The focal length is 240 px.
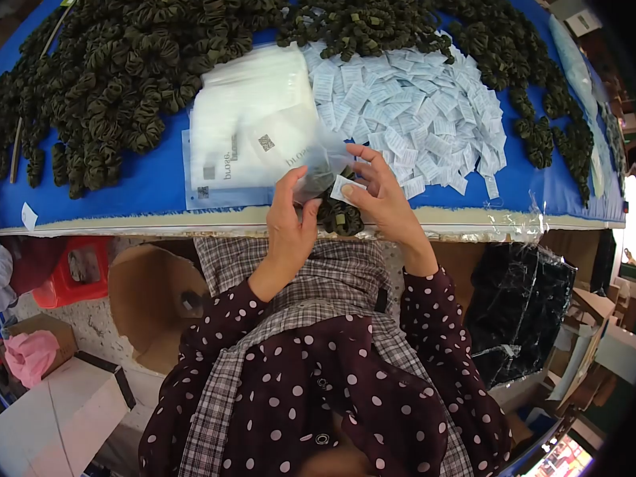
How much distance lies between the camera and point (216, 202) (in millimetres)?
373

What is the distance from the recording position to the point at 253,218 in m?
0.38

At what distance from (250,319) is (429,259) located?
0.28 m

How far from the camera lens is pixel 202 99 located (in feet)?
1.08

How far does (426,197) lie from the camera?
0.41 metres

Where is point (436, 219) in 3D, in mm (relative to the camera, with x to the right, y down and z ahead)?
(216, -34, 406)

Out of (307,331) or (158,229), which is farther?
(158,229)

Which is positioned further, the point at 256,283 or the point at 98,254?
the point at 98,254

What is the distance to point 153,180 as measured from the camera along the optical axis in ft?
1.16

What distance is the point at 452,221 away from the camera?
1.357 ft

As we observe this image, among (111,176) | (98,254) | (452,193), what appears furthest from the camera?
(98,254)

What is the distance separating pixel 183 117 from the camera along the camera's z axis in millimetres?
347

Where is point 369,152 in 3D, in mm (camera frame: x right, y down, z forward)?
(74, -119, 324)

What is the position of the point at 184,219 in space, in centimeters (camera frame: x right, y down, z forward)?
(-22.6, -3.2, 37.1)

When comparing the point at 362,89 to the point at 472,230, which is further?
the point at 472,230

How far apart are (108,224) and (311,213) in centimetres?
40.1

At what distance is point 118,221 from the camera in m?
0.35

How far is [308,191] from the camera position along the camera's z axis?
33.6cm

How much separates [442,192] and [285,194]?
0.30 metres

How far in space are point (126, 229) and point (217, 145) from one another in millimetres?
244

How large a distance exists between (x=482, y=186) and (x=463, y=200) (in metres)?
0.07

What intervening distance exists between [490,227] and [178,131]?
2.108 ft

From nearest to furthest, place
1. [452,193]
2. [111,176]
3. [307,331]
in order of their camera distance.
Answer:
1. [307,331]
2. [111,176]
3. [452,193]
